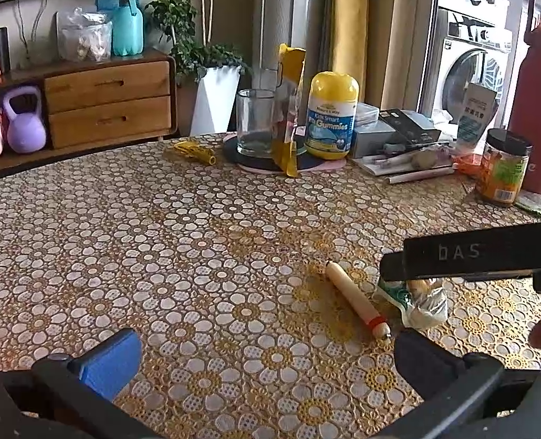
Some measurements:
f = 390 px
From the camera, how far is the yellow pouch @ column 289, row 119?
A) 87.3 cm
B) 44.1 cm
B
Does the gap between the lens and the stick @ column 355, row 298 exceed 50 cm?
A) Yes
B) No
B
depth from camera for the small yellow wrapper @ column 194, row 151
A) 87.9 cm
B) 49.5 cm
B
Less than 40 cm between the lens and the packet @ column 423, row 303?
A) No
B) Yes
B
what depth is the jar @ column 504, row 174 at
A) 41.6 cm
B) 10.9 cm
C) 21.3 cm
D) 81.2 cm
A
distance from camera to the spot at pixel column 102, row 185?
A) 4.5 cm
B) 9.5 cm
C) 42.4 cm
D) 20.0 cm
C
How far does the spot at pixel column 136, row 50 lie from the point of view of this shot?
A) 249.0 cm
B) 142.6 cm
B
